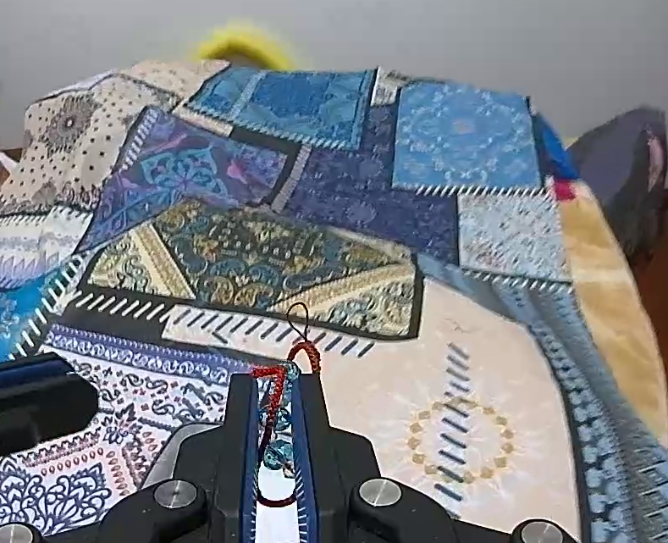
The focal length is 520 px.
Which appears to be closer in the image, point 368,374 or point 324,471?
point 324,471

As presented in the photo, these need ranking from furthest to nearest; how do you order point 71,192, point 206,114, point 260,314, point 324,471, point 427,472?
point 206,114, point 71,192, point 260,314, point 427,472, point 324,471

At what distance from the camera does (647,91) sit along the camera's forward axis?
4.321 ft

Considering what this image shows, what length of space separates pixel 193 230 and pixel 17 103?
1557 mm

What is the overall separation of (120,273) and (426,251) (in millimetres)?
317

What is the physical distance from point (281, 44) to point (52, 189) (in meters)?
0.967

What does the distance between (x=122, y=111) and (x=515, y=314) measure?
0.521m

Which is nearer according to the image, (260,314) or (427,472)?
(427,472)

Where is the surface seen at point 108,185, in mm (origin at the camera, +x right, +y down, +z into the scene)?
(-248, -96, 538)

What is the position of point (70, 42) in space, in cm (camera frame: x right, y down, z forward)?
(-79.6, -71.5, 136.2)

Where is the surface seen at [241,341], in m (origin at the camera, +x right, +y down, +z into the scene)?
(-0.056, 0.043, 0.318)

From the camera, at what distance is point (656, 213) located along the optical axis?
1.214 meters

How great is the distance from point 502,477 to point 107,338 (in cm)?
25.7

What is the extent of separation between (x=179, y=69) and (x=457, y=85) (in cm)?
43.0

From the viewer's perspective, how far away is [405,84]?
0.753m

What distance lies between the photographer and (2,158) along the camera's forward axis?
36.18 inches

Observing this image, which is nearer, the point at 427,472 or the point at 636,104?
the point at 427,472

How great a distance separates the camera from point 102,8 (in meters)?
1.295

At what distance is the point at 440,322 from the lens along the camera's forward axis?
1.085 ft

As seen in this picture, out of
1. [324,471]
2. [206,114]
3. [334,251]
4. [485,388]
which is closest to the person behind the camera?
[324,471]

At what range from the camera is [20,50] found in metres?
1.370

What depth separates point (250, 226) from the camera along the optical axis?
40.3cm

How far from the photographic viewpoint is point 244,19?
1317 millimetres
